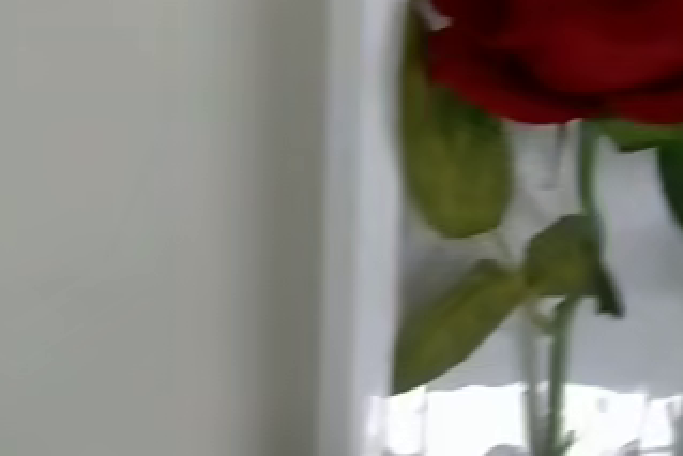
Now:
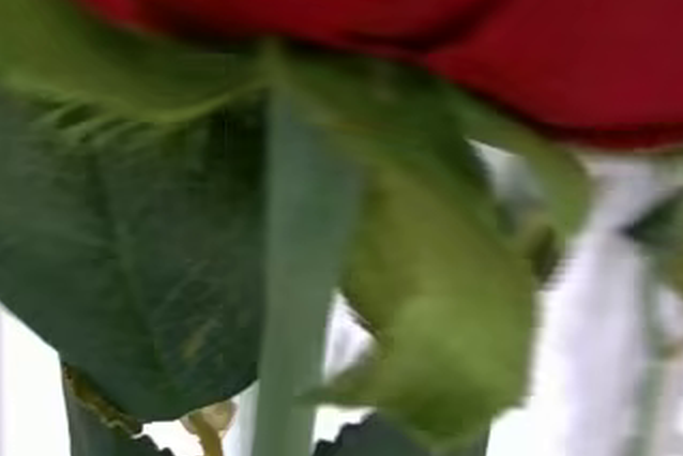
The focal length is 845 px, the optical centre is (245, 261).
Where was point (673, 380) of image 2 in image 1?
out of view
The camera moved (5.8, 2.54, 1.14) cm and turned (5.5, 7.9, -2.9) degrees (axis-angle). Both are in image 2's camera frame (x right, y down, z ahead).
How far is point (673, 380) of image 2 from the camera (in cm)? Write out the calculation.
In image 1: out of view, so can't triangulate
Depth by eye ≈ 32.6 cm
